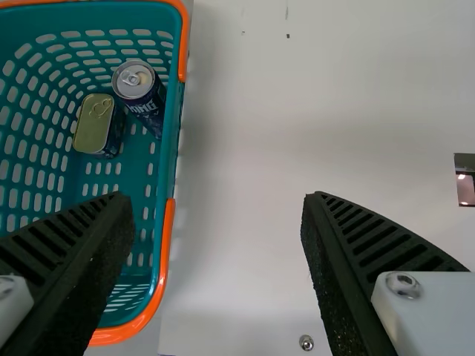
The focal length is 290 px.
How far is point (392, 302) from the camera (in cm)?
6.2
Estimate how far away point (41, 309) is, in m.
0.07
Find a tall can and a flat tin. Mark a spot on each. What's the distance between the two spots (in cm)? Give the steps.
Tall can: pixel (137, 81), depth ≈ 35.3 cm
Flat tin: pixel (94, 124), depth ≈ 45.7 cm
Difference across the image ≈ 11.0 cm
Depth difference = 45.7 − 35.3 = 10.4 cm
Distance = √(difference across the image² + depth difference²) = √(11.0² + 10.4²) = 15.1 cm
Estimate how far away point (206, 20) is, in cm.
38.5
